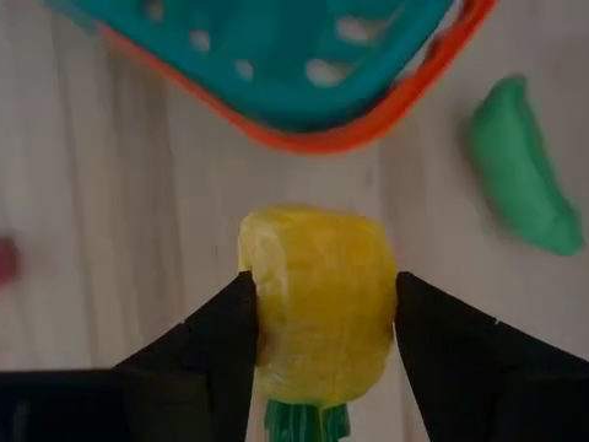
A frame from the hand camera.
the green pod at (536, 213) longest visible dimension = 9 cm
